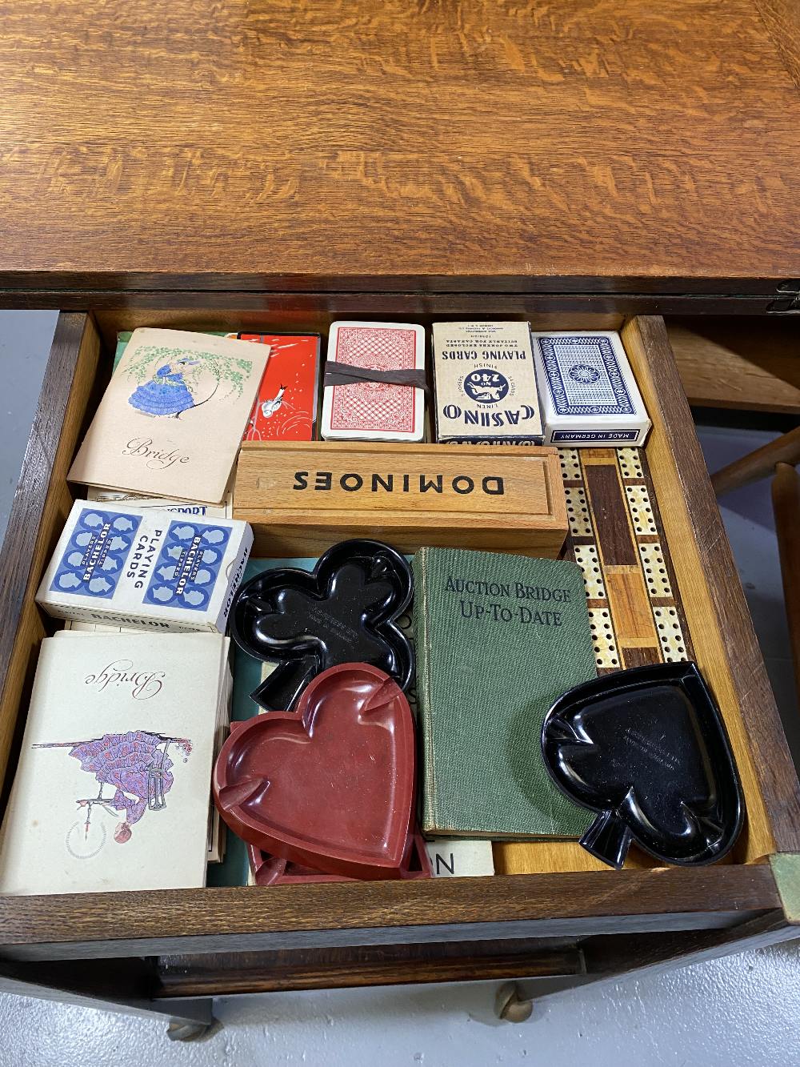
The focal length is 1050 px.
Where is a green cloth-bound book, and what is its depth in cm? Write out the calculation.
Location: (496, 689)
Opposite edges: (494, 836), (496, 555)
Span in pixels = √((496 − 494)² + (836 − 555)²) = 281 px
Physical span ≈ 13.2 cm
Depth = focal length × physical span ÷ span in pixels = 1050 × 13.2 ÷ 281 = 49.3 cm
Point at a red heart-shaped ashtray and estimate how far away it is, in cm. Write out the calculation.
Location: (326, 777)
Opposite edges: (261, 848), (402, 691)
Span in pixels = √((402 − 261)² + (848 − 691)²) = 211 px
Physical span ≈ 9.1 cm
Depth = focal length × physical span ÷ span in pixels = 1050 × 9.1 ÷ 211 = 45.3 cm
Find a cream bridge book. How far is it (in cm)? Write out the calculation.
Location: (172, 416)
Opposite edges: (104, 484), (246, 342)
Span in pixels = √((246 − 104)² + (484 − 342)²) = 201 px
Physical span ≈ 10.8 cm
Depth = focal length × physical span ÷ span in pixels = 1050 × 10.8 ÷ 201 = 56.4 cm
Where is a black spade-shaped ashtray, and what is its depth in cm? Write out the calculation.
Location: (646, 765)
Opposite edges: (582, 684), (719, 857)
Span in pixels = √((719 − 582)² + (857 − 684)²) = 221 px
Physical span ≈ 10.0 cm
Depth = focal length × physical span ÷ span in pixels = 1050 × 10.0 ÷ 221 = 47.5 cm
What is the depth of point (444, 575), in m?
0.512
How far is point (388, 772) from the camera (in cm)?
46.1
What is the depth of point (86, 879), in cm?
43.7
